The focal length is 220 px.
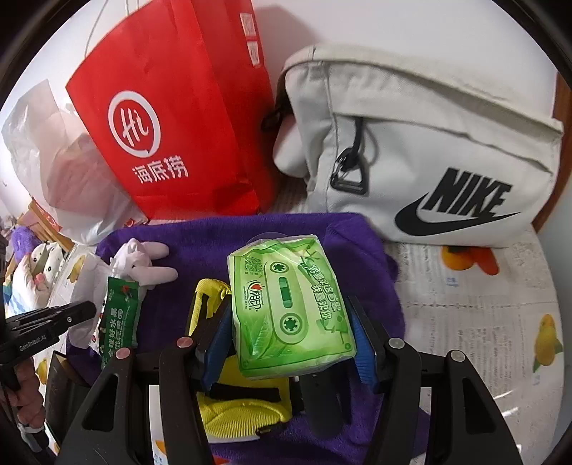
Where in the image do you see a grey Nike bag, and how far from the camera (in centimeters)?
[429, 154], 13.2 centimeters

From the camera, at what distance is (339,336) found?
0.294ft

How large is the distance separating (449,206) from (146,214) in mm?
397

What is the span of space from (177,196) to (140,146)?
3.14 inches

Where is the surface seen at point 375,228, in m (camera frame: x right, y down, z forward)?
(0.078, -0.014, 0.193)

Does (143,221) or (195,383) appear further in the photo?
(143,221)

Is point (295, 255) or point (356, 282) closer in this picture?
point (295, 255)

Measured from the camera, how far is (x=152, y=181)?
226mm

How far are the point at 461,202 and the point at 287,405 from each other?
20.0 cm

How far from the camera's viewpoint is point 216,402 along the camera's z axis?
90 mm

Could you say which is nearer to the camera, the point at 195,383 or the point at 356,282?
the point at 195,383

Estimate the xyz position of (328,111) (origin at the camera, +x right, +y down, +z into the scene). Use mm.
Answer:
(30, -107, 153)

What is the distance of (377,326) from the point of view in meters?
0.086

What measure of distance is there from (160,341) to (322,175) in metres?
0.226

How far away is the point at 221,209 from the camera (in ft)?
0.797

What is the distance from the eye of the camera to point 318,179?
0.640 feet

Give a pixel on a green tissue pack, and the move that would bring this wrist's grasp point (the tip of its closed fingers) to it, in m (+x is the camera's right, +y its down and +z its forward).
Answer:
[290,308], offset (-0.001, -0.007, -0.031)

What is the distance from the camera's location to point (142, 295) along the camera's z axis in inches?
7.49

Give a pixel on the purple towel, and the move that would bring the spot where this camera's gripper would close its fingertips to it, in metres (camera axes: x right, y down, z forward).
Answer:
(361, 257), offset (0.053, -0.026, 0.032)

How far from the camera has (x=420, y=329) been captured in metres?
0.156
